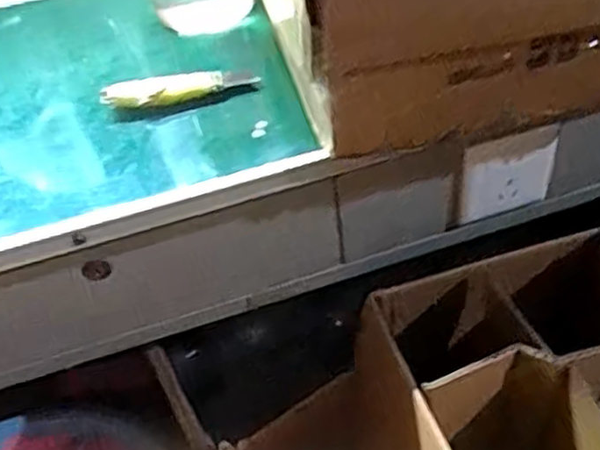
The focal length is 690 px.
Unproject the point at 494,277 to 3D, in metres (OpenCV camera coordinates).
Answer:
(0.158, 0.043, 0.557)

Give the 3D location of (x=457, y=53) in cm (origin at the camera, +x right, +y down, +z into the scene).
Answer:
(9.4, -10.2, 41.1)

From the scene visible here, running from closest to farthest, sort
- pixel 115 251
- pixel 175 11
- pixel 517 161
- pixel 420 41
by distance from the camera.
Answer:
pixel 420 41 < pixel 115 251 < pixel 517 161 < pixel 175 11

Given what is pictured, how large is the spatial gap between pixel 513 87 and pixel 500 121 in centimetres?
3.0

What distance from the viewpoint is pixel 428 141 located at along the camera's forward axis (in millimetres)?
452

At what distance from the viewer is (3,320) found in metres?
0.506

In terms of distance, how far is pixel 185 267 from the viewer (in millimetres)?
522

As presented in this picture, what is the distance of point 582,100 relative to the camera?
1.515 ft

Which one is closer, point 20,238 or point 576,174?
point 20,238

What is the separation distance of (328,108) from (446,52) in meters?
0.077

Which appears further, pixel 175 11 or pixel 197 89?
pixel 175 11

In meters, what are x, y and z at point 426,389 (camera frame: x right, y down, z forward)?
(0.087, 0.113, 0.469)

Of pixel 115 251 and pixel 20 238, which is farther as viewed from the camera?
pixel 115 251

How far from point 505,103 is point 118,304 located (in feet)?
1.038

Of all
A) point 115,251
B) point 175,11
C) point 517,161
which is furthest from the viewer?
point 175,11

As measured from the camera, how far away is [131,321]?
544mm

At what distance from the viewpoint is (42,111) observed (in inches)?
20.46

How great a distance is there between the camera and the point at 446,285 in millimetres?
551

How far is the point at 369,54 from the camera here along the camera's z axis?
1.297ft

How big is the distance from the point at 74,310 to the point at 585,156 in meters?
0.430

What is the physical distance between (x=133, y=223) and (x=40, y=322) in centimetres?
13.9

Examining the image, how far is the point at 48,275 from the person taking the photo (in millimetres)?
487

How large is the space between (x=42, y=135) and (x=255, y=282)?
19.4 centimetres
